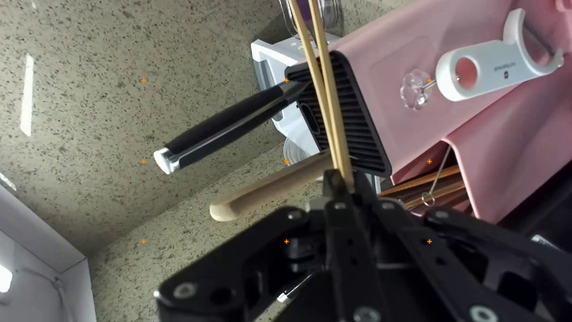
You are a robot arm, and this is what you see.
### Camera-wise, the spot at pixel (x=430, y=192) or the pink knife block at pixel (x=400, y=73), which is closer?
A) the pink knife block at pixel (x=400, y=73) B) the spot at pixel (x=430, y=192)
A

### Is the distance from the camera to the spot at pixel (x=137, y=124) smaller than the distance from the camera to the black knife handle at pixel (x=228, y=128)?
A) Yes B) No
B

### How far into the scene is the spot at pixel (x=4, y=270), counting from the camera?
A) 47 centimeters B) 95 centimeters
A

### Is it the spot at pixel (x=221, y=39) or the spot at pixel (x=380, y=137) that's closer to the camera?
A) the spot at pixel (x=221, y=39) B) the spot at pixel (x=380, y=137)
B

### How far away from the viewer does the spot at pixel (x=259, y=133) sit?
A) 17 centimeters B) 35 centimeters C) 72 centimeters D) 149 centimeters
C

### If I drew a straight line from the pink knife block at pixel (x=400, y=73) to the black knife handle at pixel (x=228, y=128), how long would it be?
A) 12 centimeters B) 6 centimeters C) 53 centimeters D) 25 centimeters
A

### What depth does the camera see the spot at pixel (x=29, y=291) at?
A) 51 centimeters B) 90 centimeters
A

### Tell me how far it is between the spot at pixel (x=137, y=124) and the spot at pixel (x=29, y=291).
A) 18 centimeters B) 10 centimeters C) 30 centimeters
C

